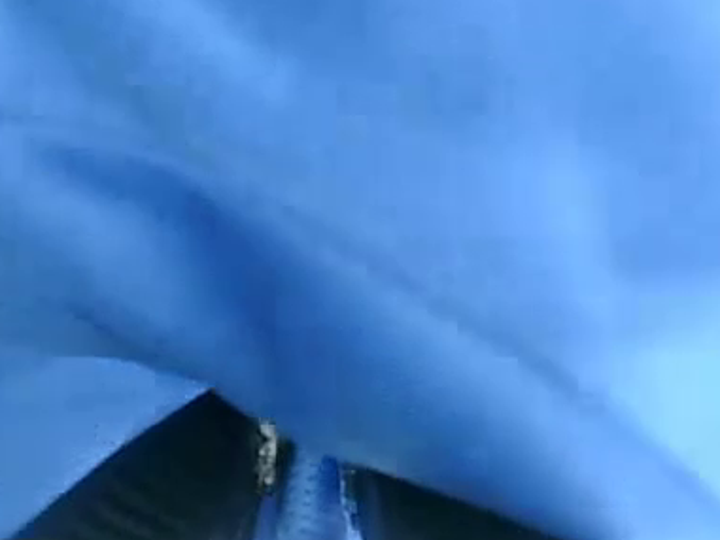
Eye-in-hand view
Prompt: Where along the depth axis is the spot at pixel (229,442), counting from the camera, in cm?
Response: Approx. 11.4cm.

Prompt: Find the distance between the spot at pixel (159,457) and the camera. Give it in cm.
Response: Approx. 10.9cm.

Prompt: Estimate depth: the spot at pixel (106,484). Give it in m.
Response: Approx. 0.102m.

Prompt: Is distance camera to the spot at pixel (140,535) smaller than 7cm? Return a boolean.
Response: False

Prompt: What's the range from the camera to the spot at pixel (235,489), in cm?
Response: Approx. 10.5cm.

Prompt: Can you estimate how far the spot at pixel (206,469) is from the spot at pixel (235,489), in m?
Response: Approx. 0.005m.

